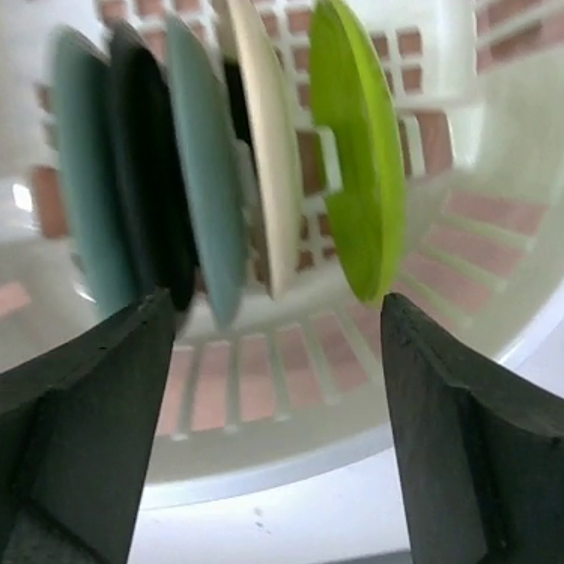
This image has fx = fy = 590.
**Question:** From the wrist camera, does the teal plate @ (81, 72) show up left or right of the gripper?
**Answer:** Left, judging by the image.

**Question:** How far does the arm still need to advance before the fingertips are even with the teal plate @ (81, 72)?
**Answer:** Close to 113 millimeters.

